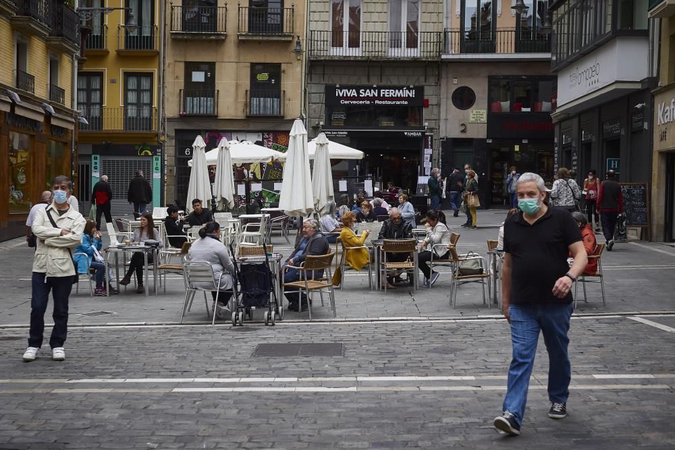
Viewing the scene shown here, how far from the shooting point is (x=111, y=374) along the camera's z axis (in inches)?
332

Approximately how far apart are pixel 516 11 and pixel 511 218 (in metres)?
32.3

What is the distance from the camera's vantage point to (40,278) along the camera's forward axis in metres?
9.17

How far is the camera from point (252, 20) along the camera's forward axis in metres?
38.0

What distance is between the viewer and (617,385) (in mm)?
7680

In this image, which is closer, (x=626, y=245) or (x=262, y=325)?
(x=262, y=325)

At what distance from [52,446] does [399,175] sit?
3288cm

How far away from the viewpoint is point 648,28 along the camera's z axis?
22.3m

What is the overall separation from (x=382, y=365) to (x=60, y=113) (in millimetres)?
23605

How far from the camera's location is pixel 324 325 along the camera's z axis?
452 inches

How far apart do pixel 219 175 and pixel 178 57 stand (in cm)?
1574

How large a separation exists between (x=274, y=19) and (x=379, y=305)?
27.2 meters

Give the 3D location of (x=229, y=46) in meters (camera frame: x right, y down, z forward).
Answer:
(-4.64, -7.66, 38.00)

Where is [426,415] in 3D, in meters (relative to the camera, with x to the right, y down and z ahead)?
(0.67, 1.44, 6.71)

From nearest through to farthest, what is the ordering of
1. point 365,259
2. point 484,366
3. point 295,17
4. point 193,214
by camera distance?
point 484,366, point 365,259, point 193,214, point 295,17

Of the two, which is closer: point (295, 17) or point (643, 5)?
point (643, 5)

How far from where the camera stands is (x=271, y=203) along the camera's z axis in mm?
27656

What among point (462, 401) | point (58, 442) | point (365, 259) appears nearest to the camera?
point (58, 442)

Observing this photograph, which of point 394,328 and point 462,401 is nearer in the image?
point 462,401

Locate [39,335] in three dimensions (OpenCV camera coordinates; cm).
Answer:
(-309, 115, 920)

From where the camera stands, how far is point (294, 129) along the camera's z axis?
16859 millimetres

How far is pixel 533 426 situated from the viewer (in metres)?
6.39

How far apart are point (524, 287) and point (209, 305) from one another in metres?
7.84
